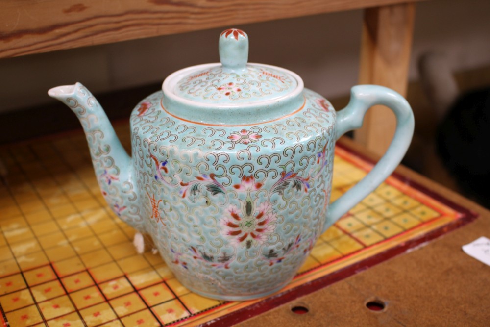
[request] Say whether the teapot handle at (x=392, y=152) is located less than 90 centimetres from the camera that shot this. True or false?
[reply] true
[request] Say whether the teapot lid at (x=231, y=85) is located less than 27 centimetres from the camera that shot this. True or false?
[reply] false
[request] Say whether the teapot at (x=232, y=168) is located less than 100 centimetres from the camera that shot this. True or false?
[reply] true
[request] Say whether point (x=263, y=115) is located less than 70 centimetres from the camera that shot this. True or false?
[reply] true
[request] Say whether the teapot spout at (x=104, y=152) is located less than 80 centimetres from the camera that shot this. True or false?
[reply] true
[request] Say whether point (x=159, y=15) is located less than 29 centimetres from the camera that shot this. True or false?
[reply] false
